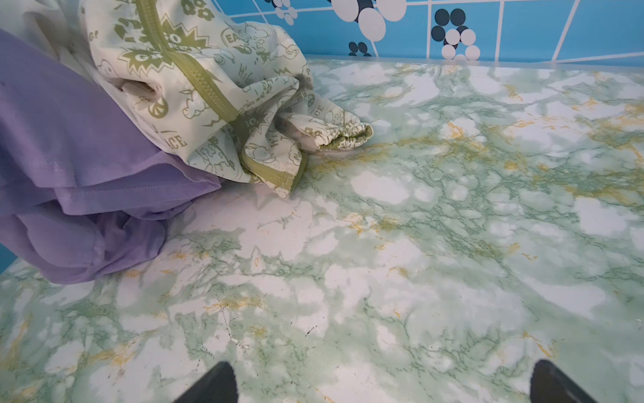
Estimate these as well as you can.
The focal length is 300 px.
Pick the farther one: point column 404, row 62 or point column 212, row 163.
point column 404, row 62
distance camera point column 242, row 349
344 millimeters
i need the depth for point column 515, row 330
240 millimeters
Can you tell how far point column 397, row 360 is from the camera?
270 millimeters
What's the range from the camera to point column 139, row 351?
399 millimeters
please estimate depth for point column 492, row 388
228 millimeters
